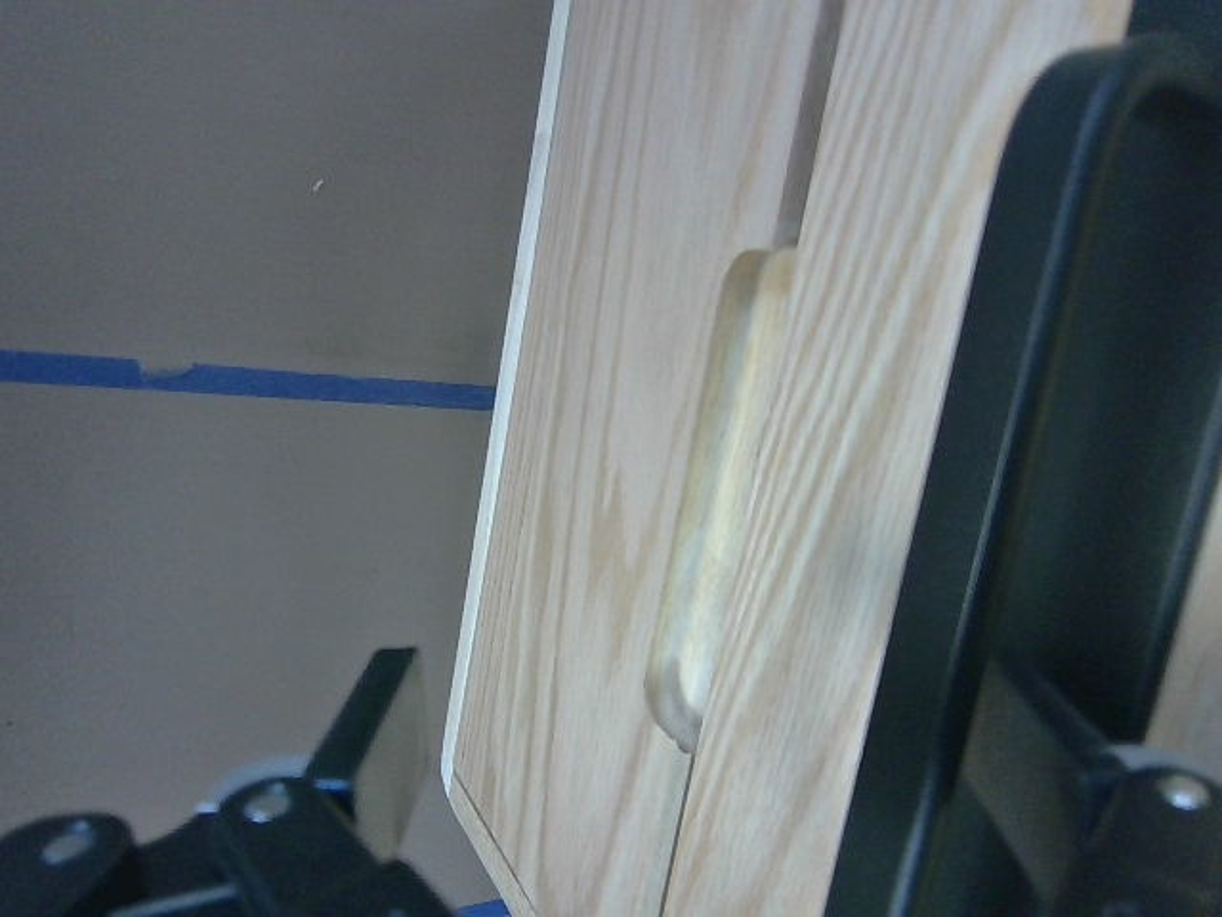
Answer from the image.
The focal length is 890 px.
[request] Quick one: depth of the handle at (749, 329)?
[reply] About 8.5in from the camera.
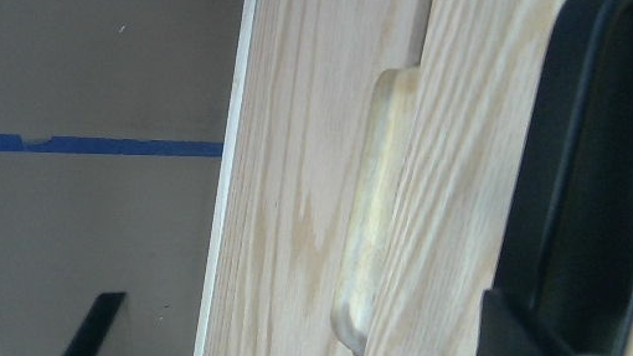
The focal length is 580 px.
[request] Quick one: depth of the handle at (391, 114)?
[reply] About 9.6in from the camera.
